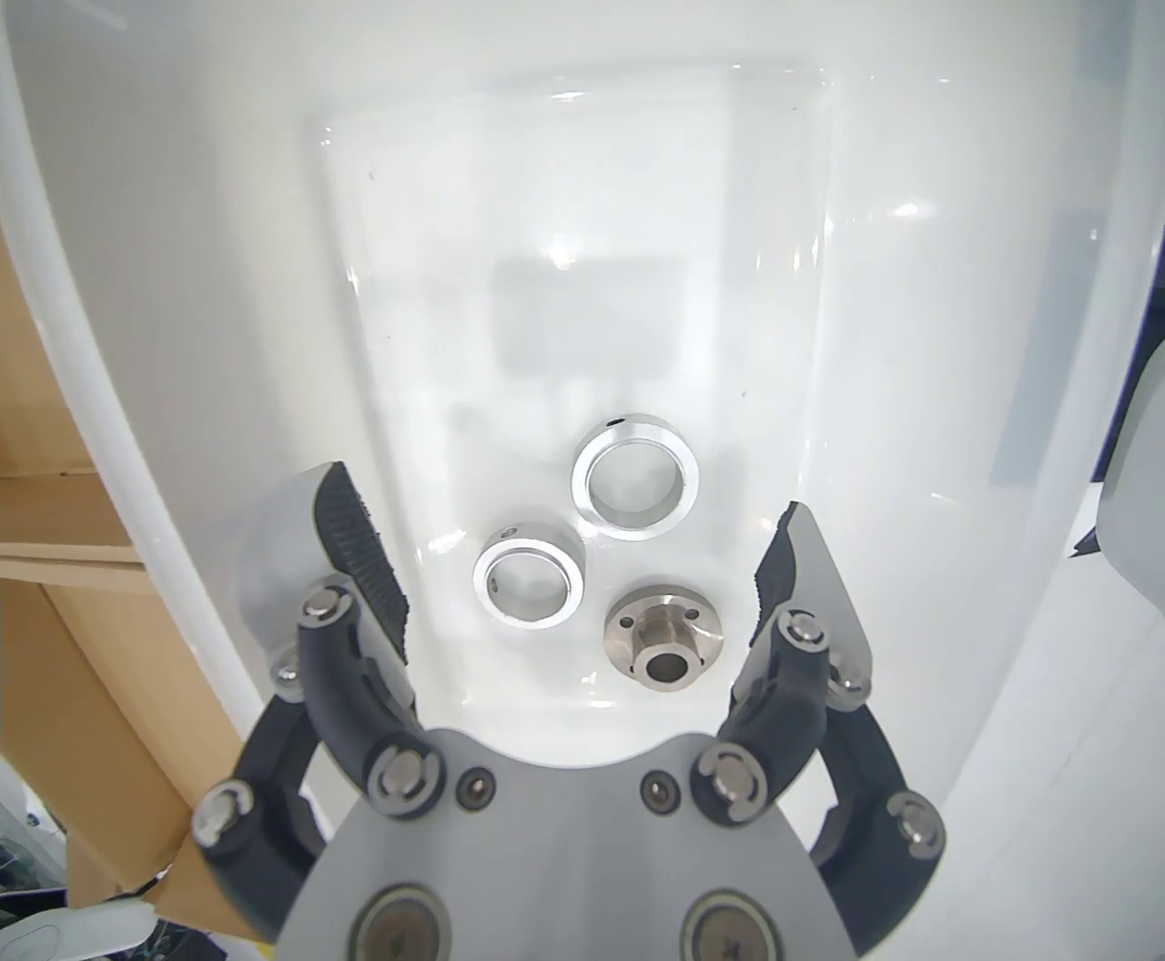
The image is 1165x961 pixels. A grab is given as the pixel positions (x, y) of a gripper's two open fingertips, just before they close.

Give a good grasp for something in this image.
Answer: [[455, 558], [603, 592]]

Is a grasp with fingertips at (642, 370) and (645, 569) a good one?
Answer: Yes

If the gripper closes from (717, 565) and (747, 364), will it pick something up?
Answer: No

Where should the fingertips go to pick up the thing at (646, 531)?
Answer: [[548, 497], [722, 461]]

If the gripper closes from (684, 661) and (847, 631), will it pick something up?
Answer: No

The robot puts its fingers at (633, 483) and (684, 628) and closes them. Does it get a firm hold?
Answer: No

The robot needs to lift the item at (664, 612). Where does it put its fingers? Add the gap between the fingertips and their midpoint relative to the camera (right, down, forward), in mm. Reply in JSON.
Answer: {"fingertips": [[582, 645], [745, 621]], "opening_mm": 78, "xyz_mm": [45, 70, 207]}

